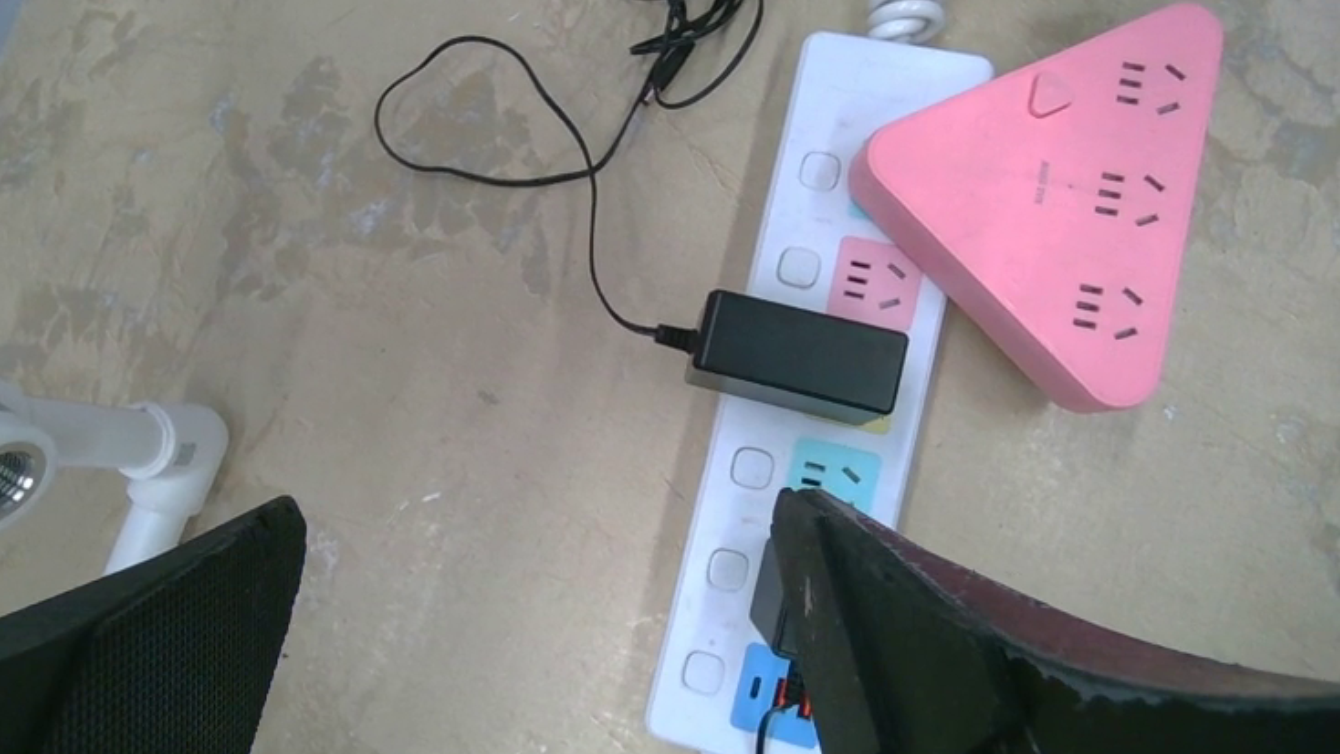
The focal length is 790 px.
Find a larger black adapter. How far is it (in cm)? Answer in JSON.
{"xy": [793, 358], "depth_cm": 27.3}
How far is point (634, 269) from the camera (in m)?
0.362
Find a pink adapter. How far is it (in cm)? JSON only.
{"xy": [1028, 181], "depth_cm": 28.3}
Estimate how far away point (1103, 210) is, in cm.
28.1
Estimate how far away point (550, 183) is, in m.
0.370
